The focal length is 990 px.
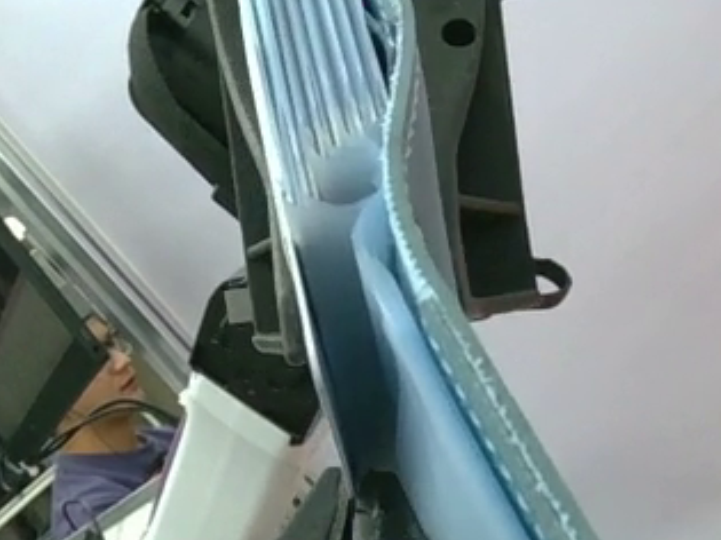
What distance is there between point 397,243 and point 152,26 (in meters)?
0.235

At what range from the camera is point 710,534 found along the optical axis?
0.716 m

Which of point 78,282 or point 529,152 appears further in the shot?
point 78,282

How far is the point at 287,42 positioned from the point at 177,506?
1.114 feet

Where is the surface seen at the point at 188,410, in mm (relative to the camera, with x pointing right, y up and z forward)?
(-71, -59, 408)

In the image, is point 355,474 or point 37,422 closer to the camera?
point 355,474

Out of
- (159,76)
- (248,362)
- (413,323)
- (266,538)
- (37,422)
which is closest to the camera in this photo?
(413,323)

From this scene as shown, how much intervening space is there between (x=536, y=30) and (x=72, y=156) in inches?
14.22

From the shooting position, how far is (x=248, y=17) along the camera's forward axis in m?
0.145

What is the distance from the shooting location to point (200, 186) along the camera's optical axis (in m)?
0.744

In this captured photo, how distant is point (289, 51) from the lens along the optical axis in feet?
0.464

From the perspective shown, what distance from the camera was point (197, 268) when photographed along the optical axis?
0.766 meters

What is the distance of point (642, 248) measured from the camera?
2.190ft

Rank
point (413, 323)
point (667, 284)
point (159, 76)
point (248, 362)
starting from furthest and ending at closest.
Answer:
1. point (667, 284)
2. point (248, 362)
3. point (159, 76)
4. point (413, 323)

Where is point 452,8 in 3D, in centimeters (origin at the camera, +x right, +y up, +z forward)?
(2.1, 5.8, 22.5)

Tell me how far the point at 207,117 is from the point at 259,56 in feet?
0.687

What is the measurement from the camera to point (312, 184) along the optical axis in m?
0.132

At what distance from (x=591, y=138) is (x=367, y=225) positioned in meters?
0.555

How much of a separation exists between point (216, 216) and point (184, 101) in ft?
1.328

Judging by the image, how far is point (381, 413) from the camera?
13.1cm

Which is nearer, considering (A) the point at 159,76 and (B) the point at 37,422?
(A) the point at 159,76

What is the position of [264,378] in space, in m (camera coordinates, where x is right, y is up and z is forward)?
(-0.037, -0.042, 0.379)

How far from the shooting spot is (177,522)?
0.449 m
